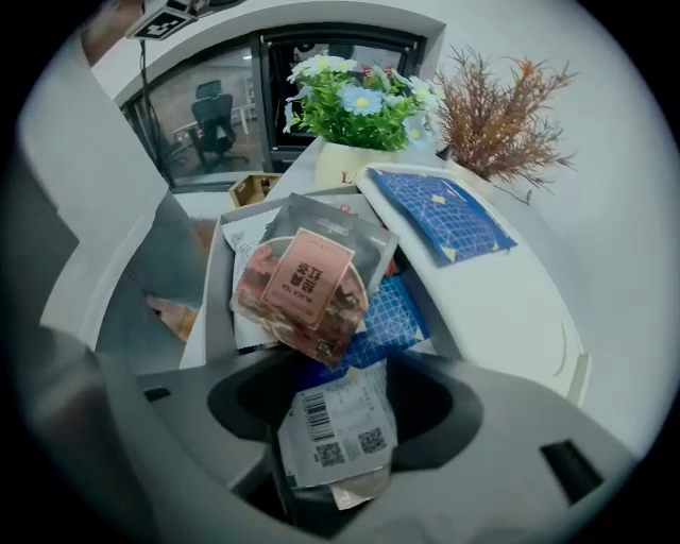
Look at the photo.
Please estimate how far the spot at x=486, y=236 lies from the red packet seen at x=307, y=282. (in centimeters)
approx. 11.9 cm
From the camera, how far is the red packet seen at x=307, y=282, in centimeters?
approx. 8.2 cm
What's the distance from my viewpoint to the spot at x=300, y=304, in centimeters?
approx. 8.1 cm
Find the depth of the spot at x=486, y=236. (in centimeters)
approx. 8.6 cm
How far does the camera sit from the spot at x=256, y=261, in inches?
approx. 3.4 in
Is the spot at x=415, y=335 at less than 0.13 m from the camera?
yep
